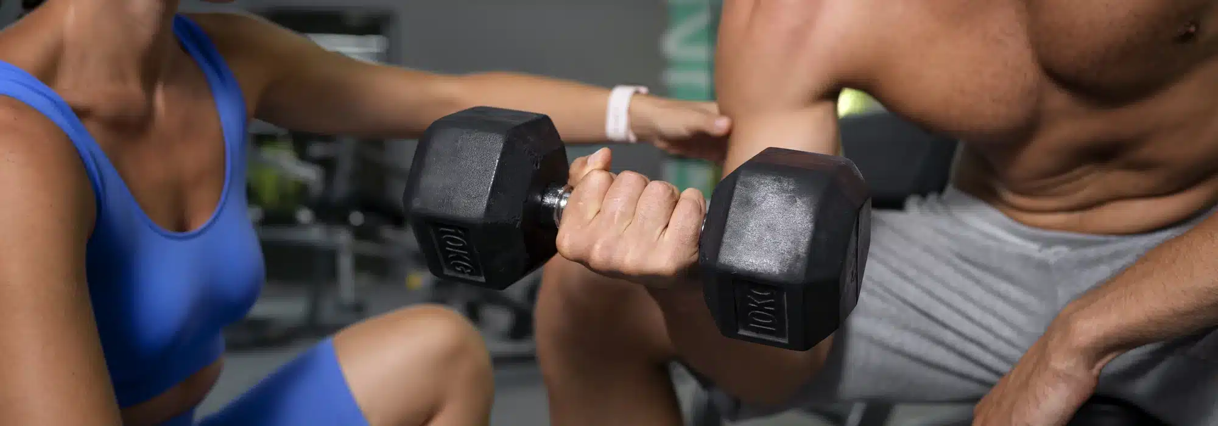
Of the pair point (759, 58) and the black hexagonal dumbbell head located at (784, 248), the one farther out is point (759, 58).
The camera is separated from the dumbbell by 711 mm.
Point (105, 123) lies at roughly 857 mm from the camera.
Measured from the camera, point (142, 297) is 865 mm away.
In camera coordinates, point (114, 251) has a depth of 842 mm.
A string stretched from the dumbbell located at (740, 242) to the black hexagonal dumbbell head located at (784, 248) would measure 26 mm.
